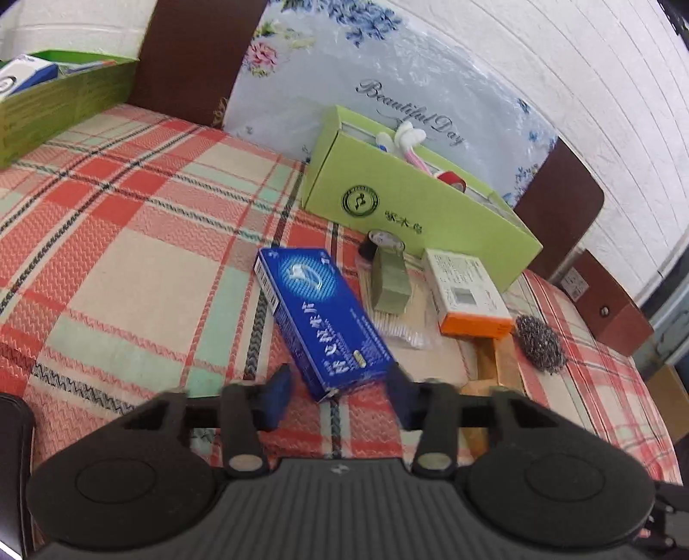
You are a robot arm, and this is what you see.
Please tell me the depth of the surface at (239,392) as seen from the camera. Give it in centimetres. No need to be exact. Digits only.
9
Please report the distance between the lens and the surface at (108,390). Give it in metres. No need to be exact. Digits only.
0.11
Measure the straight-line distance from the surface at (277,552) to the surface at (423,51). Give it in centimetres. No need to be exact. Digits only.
48
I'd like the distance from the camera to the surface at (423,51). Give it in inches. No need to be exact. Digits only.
13
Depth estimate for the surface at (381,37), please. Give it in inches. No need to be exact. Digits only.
12
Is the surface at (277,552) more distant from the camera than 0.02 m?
yes
